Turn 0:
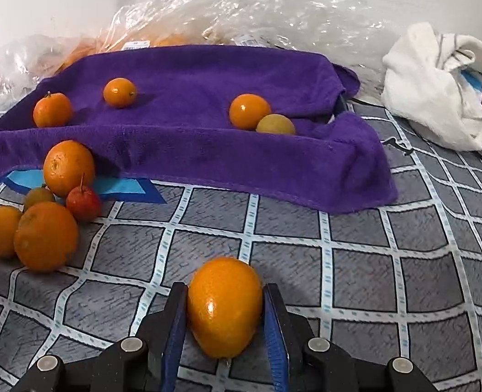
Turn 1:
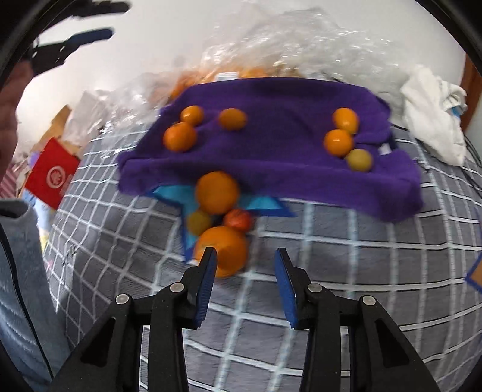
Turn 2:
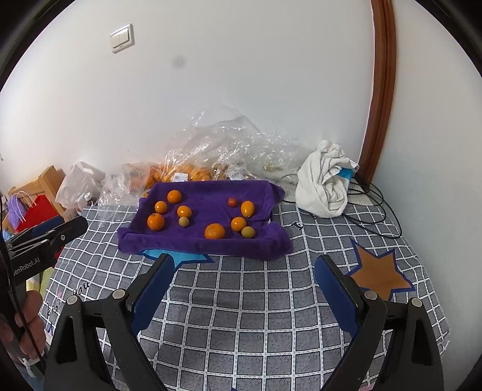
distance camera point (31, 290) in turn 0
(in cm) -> about 11.8cm
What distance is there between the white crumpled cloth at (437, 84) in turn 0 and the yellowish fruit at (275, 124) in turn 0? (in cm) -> about 17.6cm
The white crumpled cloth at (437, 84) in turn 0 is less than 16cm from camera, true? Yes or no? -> no
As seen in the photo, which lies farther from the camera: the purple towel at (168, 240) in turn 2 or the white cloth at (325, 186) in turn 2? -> the white cloth
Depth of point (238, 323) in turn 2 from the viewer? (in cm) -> about 24.7cm
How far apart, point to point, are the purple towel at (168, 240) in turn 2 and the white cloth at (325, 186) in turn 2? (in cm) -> about 38.1cm
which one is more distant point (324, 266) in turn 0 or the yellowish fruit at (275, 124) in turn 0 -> the yellowish fruit at (275, 124) in turn 0
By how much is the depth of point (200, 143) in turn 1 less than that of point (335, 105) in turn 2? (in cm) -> 23.5cm
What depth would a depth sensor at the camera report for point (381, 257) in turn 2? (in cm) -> about 31.4cm
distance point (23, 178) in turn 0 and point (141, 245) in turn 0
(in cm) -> about 14.6cm
